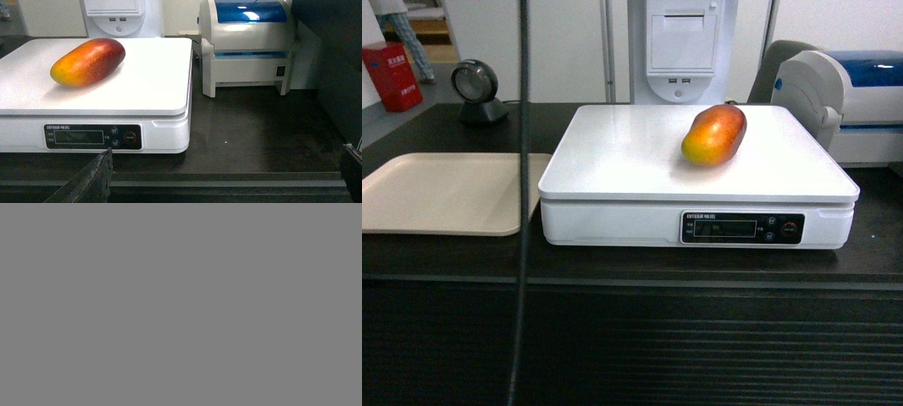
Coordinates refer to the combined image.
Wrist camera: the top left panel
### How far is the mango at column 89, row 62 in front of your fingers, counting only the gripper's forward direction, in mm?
roughly 284 mm

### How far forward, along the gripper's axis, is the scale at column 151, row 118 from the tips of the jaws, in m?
roughly 0.229 m

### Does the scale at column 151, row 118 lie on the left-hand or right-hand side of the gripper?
left

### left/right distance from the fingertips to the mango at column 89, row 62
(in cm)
left 16.5 cm

